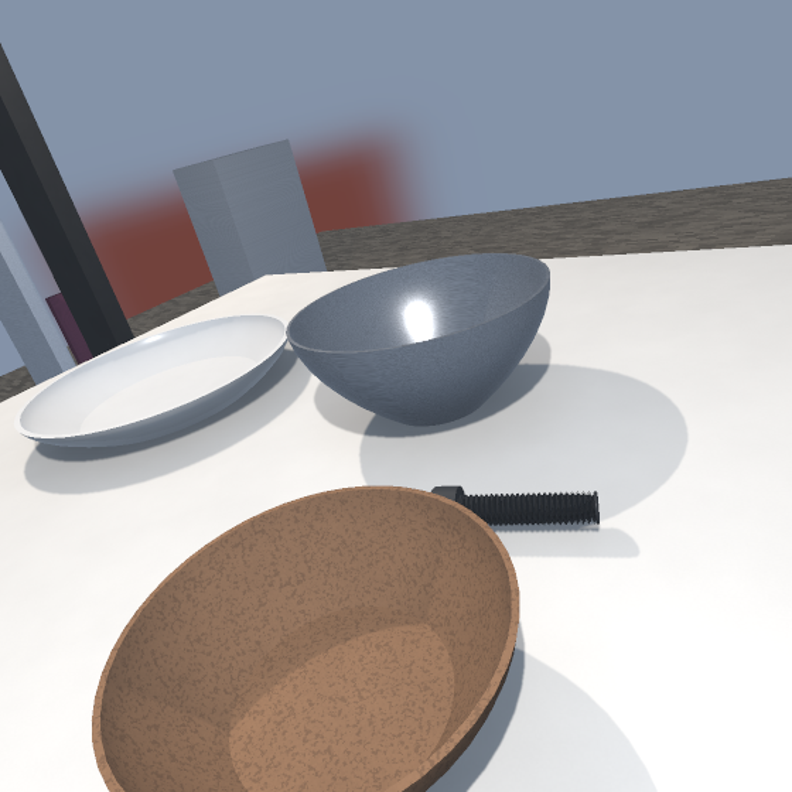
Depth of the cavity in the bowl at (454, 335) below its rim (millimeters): 57
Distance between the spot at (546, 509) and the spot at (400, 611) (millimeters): 62
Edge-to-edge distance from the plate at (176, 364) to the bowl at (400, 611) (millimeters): 162
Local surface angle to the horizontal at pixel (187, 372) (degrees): 0
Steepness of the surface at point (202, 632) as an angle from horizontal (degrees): 56
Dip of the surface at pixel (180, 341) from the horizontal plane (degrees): 43
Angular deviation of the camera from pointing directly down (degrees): 65
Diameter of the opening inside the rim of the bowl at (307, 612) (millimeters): 107
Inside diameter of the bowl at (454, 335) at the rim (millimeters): 132
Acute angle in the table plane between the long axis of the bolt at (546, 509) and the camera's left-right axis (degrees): 15
